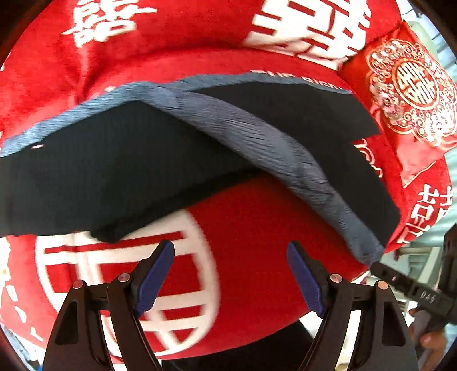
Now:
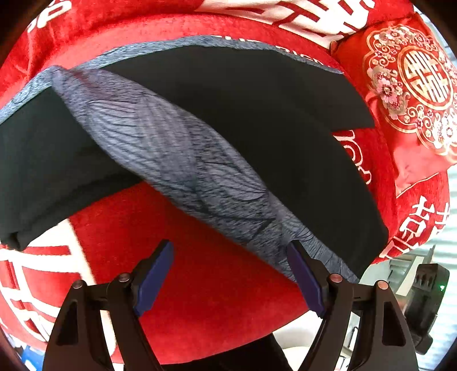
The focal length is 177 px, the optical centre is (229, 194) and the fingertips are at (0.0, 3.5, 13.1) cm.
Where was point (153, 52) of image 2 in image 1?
[228, 85]
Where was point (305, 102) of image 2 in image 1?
[332, 123]
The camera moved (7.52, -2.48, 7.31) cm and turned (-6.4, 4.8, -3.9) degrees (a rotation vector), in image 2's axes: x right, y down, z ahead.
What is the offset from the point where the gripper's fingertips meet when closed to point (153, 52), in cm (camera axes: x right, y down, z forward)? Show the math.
Match in image 1: (228, 85)
Lens distortion: too large to triangulate
Depth ≈ 13.3 cm
Right of the camera ≈ -8.3 cm
Down from the camera ≈ -15.6 cm
From the fingertips = (right, down, depth) - fingertips = (-8.3, -15.6, 13.3) - (0.0, 3.5, 13.1) = (-8.3, -19.1, 0.2) cm
Would closing now pinch that exact spot? no
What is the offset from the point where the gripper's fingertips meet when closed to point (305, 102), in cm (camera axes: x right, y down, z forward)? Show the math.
Match in image 1: (332, 123)
Lens distortion: too large to triangulate
Depth ≈ 18.0 cm
Right of the camera ≈ 9.4 cm
Down from the camera ≈ -11.3 cm
From the fingertips = (right, down, depth) - fingertips = (9.4, -11.3, 18.0) - (0.0, 3.5, 13.1) = (9.4, -14.8, 4.9) cm
Would closing now pinch that exact spot? no
